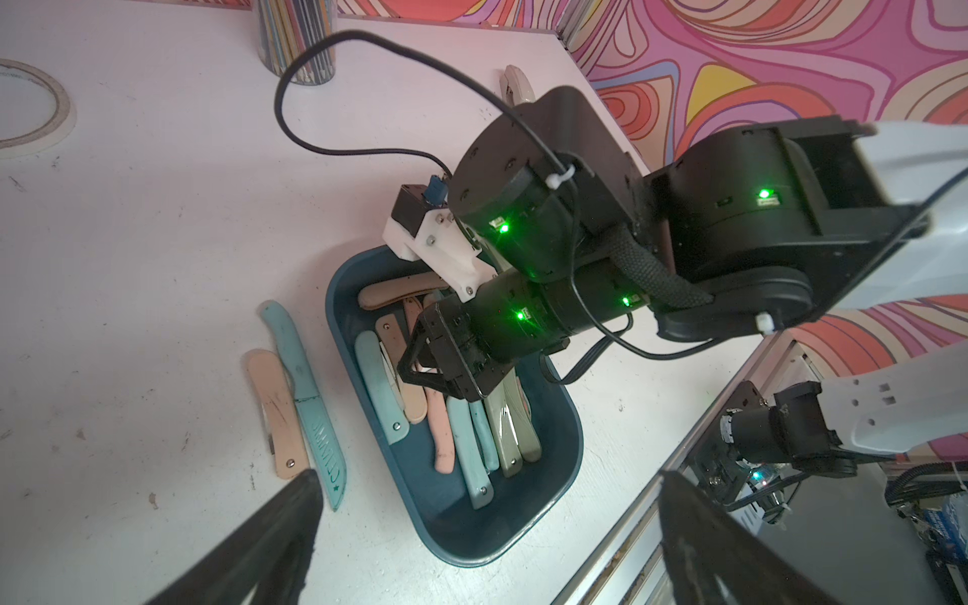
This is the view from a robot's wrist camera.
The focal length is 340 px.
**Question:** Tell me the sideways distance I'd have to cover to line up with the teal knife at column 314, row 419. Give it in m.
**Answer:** 0.135 m to the left, more or less.

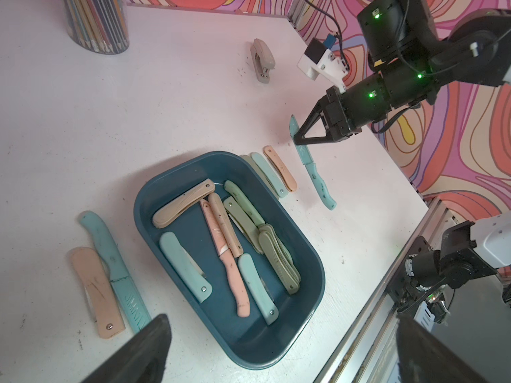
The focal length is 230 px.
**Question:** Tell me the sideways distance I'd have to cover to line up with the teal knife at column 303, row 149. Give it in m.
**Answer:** 0.043 m to the right, more or less.

